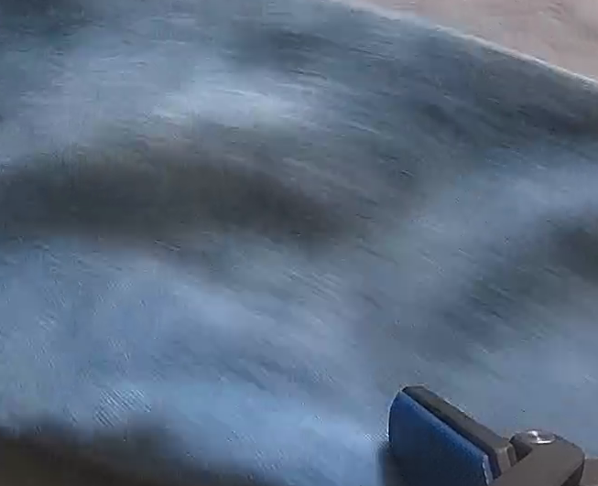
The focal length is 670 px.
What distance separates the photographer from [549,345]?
17.4cm

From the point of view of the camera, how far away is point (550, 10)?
0.26 meters

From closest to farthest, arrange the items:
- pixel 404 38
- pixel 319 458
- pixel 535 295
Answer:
pixel 319 458
pixel 535 295
pixel 404 38

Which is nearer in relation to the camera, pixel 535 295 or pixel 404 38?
pixel 535 295

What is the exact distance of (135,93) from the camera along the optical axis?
0.20 m

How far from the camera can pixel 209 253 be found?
183 mm

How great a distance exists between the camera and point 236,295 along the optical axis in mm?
177

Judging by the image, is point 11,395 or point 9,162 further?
point 9,162

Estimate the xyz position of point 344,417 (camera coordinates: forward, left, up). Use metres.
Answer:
(0.159, -0.012, -0.041)

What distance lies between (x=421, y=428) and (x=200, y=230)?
90 millimetres

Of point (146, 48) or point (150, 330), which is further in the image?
point (146, 48)

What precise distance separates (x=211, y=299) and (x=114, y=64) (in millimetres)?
89

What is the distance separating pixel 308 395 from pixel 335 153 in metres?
0.07

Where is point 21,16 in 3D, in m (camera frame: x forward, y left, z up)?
(0.221, 0.097, 0.082)

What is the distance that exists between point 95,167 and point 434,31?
0.381ft

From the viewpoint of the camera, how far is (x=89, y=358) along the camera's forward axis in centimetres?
16.3

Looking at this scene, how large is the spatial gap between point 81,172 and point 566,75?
156 mm

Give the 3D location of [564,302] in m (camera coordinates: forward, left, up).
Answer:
(0.180, -0.075, -0.016)

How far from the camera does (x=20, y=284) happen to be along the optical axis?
0.17 m

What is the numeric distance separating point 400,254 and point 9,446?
114 millimetres

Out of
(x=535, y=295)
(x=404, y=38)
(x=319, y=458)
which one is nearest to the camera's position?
(x=319, y=458)

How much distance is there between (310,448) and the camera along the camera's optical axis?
0.15 meters

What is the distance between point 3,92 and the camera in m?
0.20
